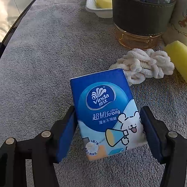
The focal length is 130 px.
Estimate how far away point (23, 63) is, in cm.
20.0
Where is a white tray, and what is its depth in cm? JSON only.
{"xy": [92, 2], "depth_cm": 25.5}
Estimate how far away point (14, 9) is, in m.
0.651
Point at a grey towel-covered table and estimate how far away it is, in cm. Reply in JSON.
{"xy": [42, 59], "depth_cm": 20.1}
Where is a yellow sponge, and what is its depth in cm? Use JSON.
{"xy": [185, 63], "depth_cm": 14.1}
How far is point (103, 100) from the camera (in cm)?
10.3
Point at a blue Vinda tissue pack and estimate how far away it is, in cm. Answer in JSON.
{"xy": [107, 112], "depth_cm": 9.8}
